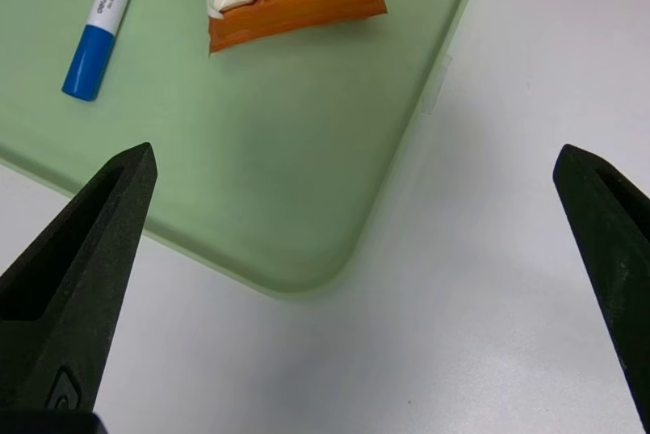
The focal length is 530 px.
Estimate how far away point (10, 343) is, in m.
0.071
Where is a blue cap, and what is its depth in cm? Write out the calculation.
Location: (86, 69)
Opposite edges: (77, 98), (100, 28)
Apparent size = sqrt((100 - 77)**2 + (98 - 28)**2) = 74 px
Real size ~ 3.9 cm
Distance = focal length * real size / apparent size = 530 * 3.9 / 74 = 27.9 cm
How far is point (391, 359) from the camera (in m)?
0.242
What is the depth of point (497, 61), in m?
0.252
